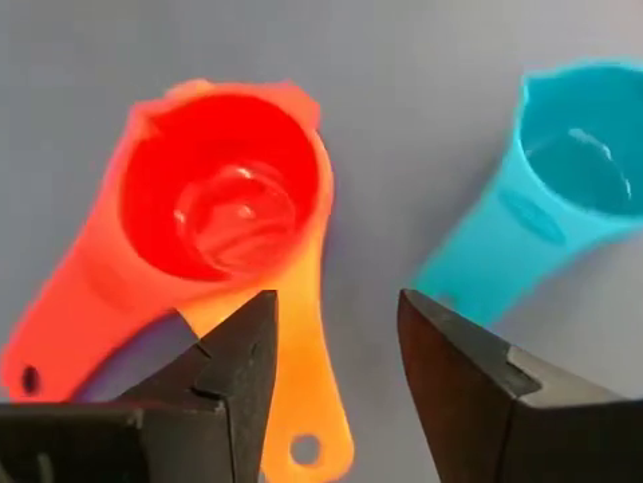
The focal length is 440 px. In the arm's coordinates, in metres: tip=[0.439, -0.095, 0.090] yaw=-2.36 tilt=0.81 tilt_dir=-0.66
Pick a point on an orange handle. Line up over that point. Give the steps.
Orange handle: pixel (303, 356)
Going straight down, the gripper lands at: (357, 368)
Offset right in the picture ~ -0.015 m
Offset up in the picture ~ -0.005 m (measured in the arm's xy plane; from this camera angle, the point appears above the landing spot)
Picture right, in the arm's axes = (cos(yaw), sin(yaw)) = (cos(-2.36), sin(-2.36)) = (-0.710, -0.704)
Picture up, in the arm's axes = (-sin(yaw), cos(yaw)) = (0.704, -0.710)
Move = offset right * picture right + offset up * picture up = -0.015 * (-0.710, -0.704) + (-0.005) * (0.704, -0.710) = (0.007, 0.014) m
Goal = tip + move = (0.439, -0.095) + (0.007, 0.014) = (0.446, -0.081) m
Distance to move = sqrt(0.007**2 + 0.014**2) = 0.016 m
Lined up before moving (within 0.02 m)? 0.016 < 0.02, so yes
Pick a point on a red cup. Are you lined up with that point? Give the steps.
Red cup: pixel (221, 201)
Going straight down, the gripper lands at: (357, 368)
Offset right in the picture ~ -0.050 m
Offset up in the picture ~ 0.060 m
Picture right, in the arm's axes = (cos(yaw), sin(yaw)) = (cos(-2.36), sin(-2.36)) = (-0.710, -0.704)
Picture up, in the arm's axes = (-sin(yaw), cos(yaw)) = (0.704, -0.710)
Move = offset right * picture right + offset up * picture up = -0.050 * (-0.710, -0.704) + 0.060 * (0.704, -0.710) = (0.078, -0.007) m
Goal = tip + move = (0.439, -0.095) + (0.078, -0.007) = (0.517, -0.102) m
Distance to move = sqrt(0.078**2 + (-0.007)**2) = 0.078 m
Lined up (within 0.02 m)? 0.078 >= 0.02, so no
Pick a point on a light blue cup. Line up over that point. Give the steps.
Light blue cup: pixel (606, 153)
Going straight down, the gripper lands at: (357, 368)
Offset right in the picture ~ 0.109 m
Offset up in the picture ~ 0.082 m
Picture right, in the arm's axes = (cos(yaw), sin(yaw)) = (cos(-2.36), sin(-2.36)) = (-0.710, -0.704)
Picture up, in the arm's axes = (-sin(yaw), cos(yaw)) = (0.704, -0.710)
Move = offset right * picture right + offset up * picture up = 0.109 * (-0.710, -0.704) + 0.082 * (0.704, -0.710) = (-0.020, -0.135) m
Goal = tip + move = (0.439, -0.095) + (-0.020, -0.135) = (0.419, -0.230) m
Distance to move = sqrt((-0.020)**2 + (-0.135)**2) = 0.136 m
Lined up before moving (within 0.02 m)? 0.136 >= 0.02, so no
